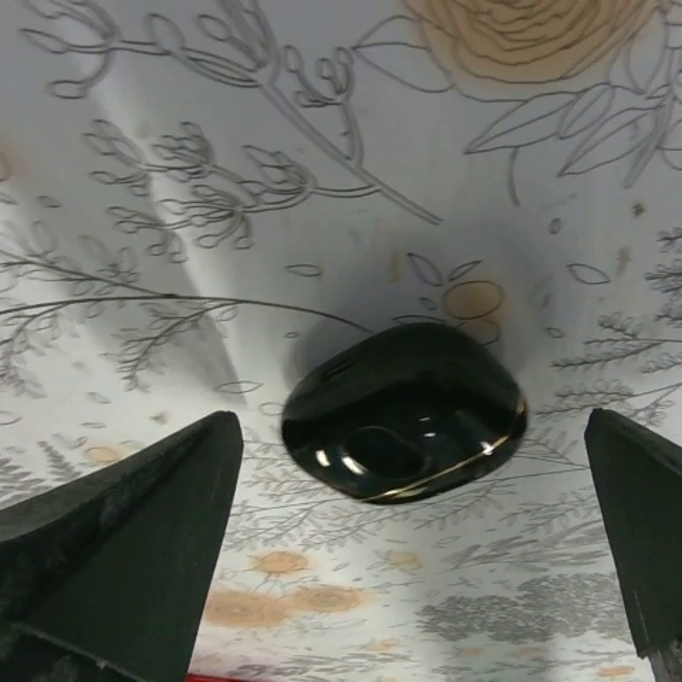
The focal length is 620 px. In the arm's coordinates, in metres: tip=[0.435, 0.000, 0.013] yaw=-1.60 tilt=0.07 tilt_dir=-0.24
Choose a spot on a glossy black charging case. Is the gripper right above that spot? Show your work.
Glossy black charging case: at (404, 419)
Where the gripper would land: (413, 423)
Offset right in the picture ≈ -0.001 m
Offset up in the picture ≈ 0.017 m
Picture right, in the arm's axes = (cos(yaw), sin(yaw)) = (cos(-1.60), sin(-1.60)) = (-0.029, -1.000)
Picture up, in the arm's axes = (-sin(yaw), cos(yaw)) = (1.000, -0.029)
Move = offset right × picture right + offset up × picture up = -0.001 × (-0.029, -1.000) + 0.017 × (1.000, -0.029) = (0.017, 0.001) m
Goal = tip + move = (0.435, 0.000) + (0.017, 0.001) = (0.452, 0.001) m
Distance to move = √(0.017² + 0.001²) = 0.017 m
Lined up (within 0.02 m)? 0.017 < 0.02, so yes
